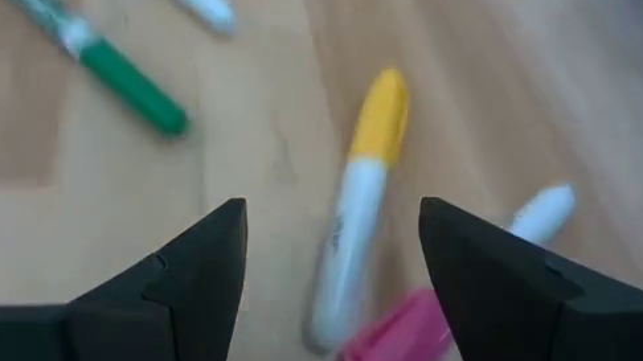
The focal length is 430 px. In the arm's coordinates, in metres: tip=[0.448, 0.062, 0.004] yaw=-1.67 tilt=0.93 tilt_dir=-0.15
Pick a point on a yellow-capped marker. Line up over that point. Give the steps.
Yellow-capped marker: pixel (355, 205)
Going straight down, the gripper lands at: (326, 232)
Gap right in the picture ≈ 0.007 m
Gap up in the picture ≈ 0.007 m
Picture right, in the arm's axes = (cos(yaw), sin(yaw)) = (cos(-1.67), sin(-1.67)) = (-0.099, -0.995)
Picture up, in the arm's axes = (-sin(yaw), cos(yaw)) = (0.995, -0.099)
Move = gap right * picture right + gap up * picture up = 0.007 * (-0.099, -0.995) + 0.007 * (0.995, -0.099) = (0.006, -0.008) m
Goal = tip + move = (0.448, 0.062) + (0.006, -0.008) = (0.454, 0.054) m
Length of the move = sqrt(0.006^2 + (-0.008)^2) = 0.010 m
Lined up before the move (within 0.02 m)? 0.010 < 0.02, so yes
